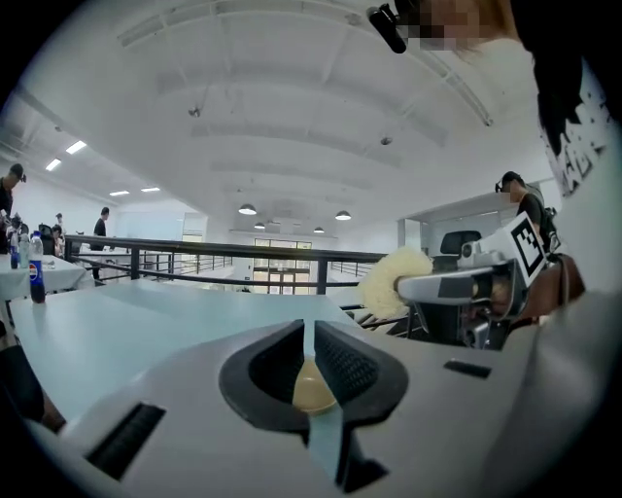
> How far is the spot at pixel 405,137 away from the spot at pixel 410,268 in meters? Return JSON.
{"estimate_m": 4.18}
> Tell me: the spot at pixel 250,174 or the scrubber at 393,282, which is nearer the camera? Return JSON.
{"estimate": "scrubber at 393,282"}
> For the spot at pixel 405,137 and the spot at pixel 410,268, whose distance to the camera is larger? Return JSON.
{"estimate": "spot at pixel 405,137"}
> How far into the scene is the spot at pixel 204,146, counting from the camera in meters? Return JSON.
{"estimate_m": 2.96}
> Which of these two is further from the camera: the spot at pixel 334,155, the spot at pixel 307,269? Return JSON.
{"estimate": "spot at pixel 307,269"}
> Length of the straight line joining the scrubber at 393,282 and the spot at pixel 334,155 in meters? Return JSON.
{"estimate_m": 4.42}
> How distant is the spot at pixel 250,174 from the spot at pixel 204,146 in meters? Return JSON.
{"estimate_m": 1.72}
